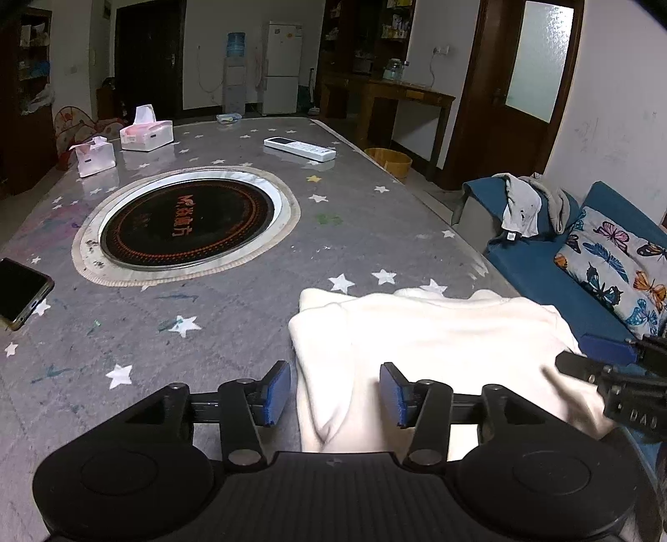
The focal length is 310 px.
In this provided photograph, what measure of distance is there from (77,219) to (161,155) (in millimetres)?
267

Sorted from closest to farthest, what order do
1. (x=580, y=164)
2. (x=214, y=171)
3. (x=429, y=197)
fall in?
(x=214, y=171) < (x=580, y=164) < (x=429, y=197)

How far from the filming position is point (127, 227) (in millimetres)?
330

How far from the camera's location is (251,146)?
1.898ft

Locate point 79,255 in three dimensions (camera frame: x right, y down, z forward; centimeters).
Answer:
(-30.5, -4.5, 27.4)

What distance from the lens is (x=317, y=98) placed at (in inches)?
148.64

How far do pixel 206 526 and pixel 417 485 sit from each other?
0.039m

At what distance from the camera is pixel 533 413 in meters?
0.068

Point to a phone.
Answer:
[19,294]

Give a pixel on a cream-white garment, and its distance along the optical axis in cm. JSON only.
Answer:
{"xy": [434, 338], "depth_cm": 21.8}

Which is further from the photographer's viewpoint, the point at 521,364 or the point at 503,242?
the point at 503,242

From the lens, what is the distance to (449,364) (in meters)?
0.200

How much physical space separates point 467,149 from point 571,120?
3.246ft

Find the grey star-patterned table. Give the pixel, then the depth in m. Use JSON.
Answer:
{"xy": [354, 225], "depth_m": 0.369}

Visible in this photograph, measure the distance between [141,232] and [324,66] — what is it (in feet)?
15.449

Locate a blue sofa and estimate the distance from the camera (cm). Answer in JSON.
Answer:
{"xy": [549, 274], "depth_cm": 93.8}

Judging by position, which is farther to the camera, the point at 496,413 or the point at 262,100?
the point at 262,100

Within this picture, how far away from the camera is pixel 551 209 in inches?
39.90

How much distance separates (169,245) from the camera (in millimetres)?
309

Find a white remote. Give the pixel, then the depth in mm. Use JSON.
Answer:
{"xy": [300, 149], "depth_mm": 537}

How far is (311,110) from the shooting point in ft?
12.859

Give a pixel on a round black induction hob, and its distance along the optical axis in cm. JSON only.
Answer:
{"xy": [188, 223], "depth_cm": 34.6}

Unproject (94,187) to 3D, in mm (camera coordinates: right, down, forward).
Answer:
(-435, -190, 409)
